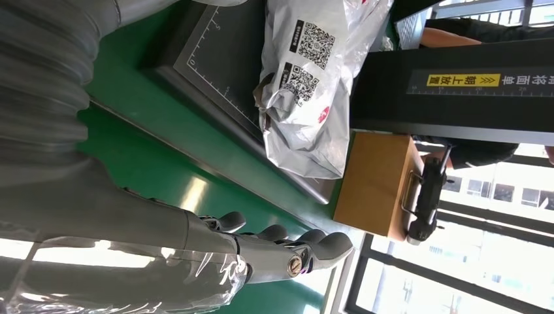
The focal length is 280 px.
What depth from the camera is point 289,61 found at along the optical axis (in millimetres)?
242

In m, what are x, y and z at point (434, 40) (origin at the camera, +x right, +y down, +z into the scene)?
(0.599, -0.454, 1.051)

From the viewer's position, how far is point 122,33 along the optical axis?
0.224m

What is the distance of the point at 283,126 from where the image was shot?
0.953ft

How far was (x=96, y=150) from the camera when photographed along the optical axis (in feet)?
0.766

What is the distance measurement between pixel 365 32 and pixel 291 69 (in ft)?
0.529

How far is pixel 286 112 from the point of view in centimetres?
26.8

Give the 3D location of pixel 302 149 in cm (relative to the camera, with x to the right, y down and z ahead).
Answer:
(3.2, -1.3, 33.5)

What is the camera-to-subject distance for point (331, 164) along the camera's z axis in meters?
0.353

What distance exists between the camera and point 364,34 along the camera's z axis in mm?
346

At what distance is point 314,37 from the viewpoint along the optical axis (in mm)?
249

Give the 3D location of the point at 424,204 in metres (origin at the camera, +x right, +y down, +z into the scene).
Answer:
(0.306, 0.090, 0.578)

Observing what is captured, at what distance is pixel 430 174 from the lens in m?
0.592

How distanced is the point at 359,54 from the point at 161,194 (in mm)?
283
